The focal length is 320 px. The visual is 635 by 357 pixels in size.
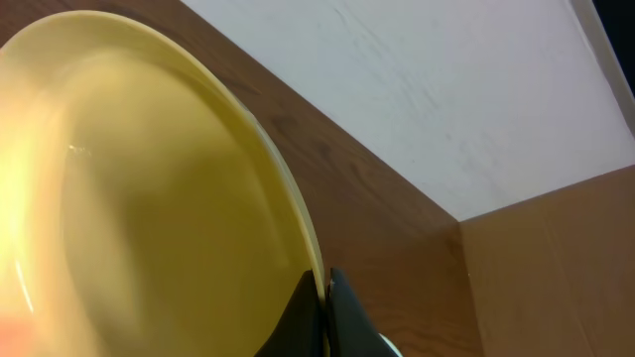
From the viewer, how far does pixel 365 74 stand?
19.96 inches

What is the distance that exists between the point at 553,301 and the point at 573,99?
34.6 cm

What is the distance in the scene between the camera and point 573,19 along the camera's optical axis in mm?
426

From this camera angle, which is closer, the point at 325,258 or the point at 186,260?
the point at 186,260

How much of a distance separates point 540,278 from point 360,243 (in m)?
0.369

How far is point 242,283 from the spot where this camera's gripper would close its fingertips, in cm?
3.1

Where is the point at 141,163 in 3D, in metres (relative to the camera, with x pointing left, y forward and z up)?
(0.065, 0.120, 0.005)

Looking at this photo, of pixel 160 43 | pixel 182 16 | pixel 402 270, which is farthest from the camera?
pixel 402 270

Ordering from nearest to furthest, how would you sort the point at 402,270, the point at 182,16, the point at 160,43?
the point at 160,43, the point at 182,16, the point at 402,270

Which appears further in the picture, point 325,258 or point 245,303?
point 325,258

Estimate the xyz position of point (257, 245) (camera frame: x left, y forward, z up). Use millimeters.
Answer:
(19, 107, -23)

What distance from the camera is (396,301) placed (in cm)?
49.6

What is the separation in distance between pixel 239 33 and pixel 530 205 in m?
0.651

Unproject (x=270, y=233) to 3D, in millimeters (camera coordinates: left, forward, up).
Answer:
(14, 105, -18)

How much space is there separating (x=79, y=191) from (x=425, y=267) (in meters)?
0.578

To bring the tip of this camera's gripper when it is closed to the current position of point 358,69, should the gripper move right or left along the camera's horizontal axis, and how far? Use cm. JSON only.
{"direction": "right", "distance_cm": 6.9}

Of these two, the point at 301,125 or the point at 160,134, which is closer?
the point at 160,134

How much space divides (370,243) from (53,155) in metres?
0.443

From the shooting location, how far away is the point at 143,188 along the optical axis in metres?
0.122

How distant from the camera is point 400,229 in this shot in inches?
23.27

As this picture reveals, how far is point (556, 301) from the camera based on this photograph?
21.84 inches

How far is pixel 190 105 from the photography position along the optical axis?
107mm

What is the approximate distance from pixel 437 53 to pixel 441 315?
44.0 cm

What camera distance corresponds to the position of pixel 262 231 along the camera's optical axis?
106mm

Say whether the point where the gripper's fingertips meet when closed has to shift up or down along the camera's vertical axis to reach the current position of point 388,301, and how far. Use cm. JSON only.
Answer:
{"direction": "down", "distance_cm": 15.3}

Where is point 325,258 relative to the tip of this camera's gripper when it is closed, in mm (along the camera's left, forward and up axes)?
(-15, 335, -73)

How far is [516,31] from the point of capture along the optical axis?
17.30 inches
